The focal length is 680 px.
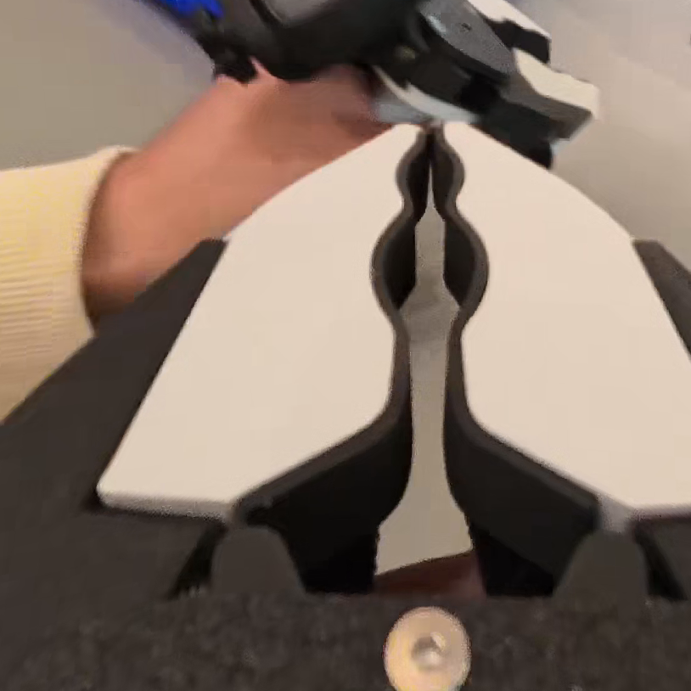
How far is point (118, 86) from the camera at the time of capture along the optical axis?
367 millimetres

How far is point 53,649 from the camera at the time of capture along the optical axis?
0.063m

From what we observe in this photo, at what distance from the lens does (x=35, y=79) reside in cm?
36.6

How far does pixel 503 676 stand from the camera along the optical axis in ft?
0.177

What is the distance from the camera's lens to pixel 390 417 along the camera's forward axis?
75mm

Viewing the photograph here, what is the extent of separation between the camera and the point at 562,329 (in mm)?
81

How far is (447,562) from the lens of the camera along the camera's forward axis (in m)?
0.230

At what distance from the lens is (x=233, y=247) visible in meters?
0.096

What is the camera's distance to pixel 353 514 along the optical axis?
0.078 m
